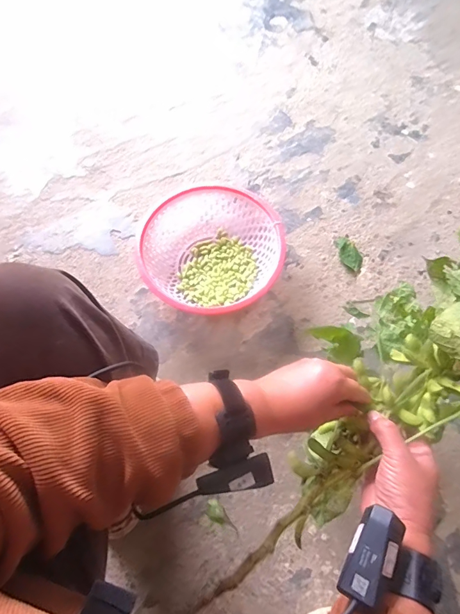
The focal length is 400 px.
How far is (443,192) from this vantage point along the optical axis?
0.913 meters

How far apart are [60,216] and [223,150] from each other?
41.6 centimetres

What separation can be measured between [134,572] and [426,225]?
870 millimetres

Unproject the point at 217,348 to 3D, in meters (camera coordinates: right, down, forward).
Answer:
(-0.024, 0.081, 0.773)

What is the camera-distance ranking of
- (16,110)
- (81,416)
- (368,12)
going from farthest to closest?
(368,12) > (16,110) > (81,416)

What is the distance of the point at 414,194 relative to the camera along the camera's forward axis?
914mm

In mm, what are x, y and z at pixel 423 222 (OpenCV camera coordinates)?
(428, -188, 883)

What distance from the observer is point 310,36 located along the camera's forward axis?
1.135 m

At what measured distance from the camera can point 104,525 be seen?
0.318m

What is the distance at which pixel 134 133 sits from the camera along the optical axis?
3.267 ft

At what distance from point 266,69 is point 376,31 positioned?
0.353 m

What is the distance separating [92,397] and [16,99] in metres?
1.073

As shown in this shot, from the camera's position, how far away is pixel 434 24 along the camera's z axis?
115.3 cm

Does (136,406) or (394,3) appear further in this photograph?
(394,3)

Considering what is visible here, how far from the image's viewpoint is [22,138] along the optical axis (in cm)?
99.6

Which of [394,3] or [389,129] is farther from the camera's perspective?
[394,3]

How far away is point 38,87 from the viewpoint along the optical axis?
3.553ft

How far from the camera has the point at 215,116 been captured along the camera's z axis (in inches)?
39.90

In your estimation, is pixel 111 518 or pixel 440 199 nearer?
pixel 111 518

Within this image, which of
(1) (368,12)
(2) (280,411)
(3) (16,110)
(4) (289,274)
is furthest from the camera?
(1) (368,12)

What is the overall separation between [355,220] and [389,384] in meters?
0.519

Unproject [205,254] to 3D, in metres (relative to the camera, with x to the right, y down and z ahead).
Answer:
(-0.051, -0.112, 0.844)

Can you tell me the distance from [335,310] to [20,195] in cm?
75.1
